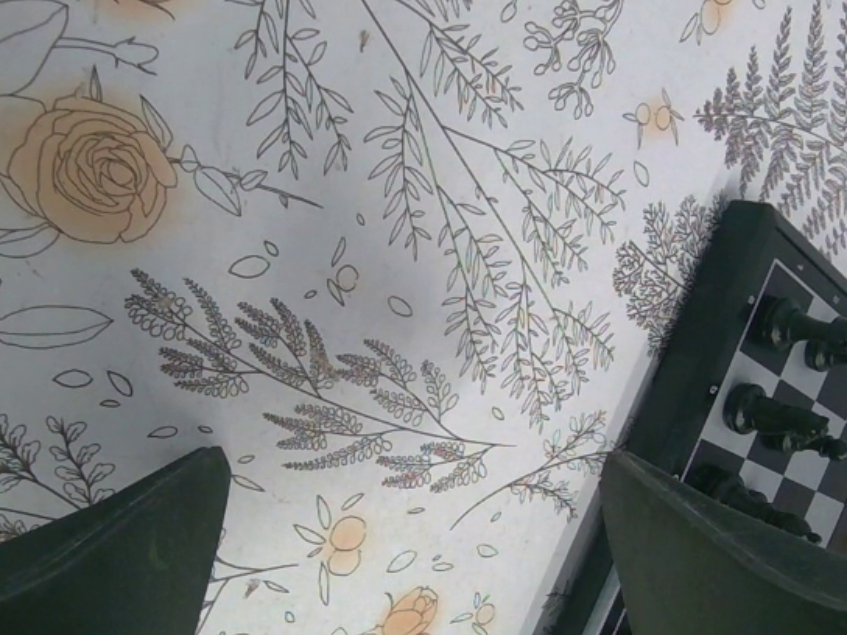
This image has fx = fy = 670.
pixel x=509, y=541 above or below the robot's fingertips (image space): Below.
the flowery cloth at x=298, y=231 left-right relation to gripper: Left.
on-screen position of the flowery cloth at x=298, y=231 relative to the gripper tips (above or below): Above.
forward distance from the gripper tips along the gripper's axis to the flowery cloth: 39 mm.
